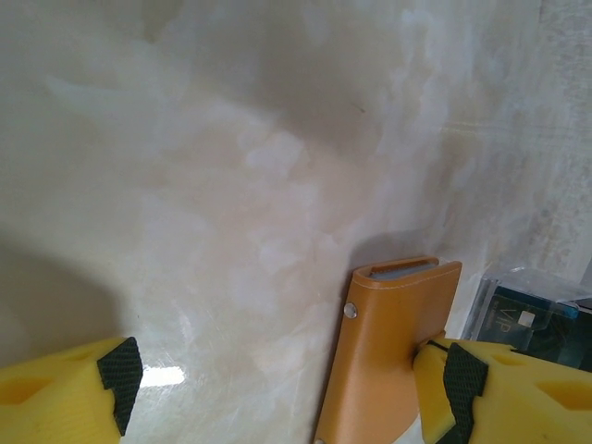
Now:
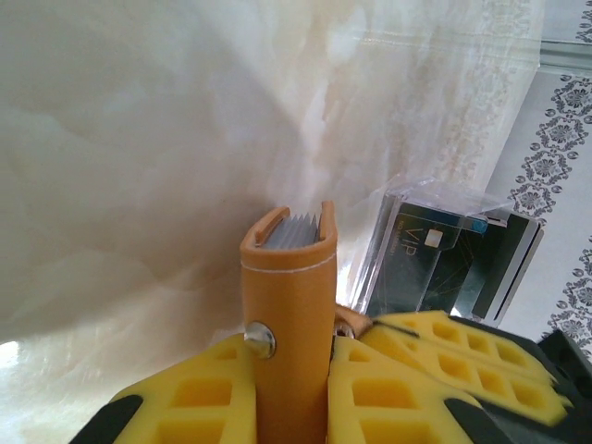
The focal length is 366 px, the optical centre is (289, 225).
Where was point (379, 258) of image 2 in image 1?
[476, 332]
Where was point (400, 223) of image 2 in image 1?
[495, 303]
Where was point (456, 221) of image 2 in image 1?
[547, 306]
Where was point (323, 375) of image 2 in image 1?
on the gripper
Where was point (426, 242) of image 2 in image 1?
[520, 322]
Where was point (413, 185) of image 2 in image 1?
[506, 271]
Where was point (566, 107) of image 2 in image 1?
out of view
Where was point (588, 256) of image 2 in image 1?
out of view
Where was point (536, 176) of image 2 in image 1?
out of view
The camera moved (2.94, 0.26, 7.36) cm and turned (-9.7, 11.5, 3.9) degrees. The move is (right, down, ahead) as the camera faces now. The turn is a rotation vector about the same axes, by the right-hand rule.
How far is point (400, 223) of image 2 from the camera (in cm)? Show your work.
In image 1: (495, 303)
Lens distortion: small
With the camera's turn undone = (495, 303) rotated by (9.7, -11.5, -3.9) degrees = (407, 226)
Disparity in x = 407 - 400 = 7 px, too small to triangulate
Estimated depth ~ 23.1 cm
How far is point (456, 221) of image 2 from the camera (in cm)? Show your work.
In image 1: (547, 306)
Lens distortion: small
With the camera's turn undone = (547, 306) rotated by (9.7, -11.5, -3.9) degrees = (448, 224)
Disparity in x = 448 - 456 = -8 px, too small to triangulate
Estimated depth ~ 22.3 cm
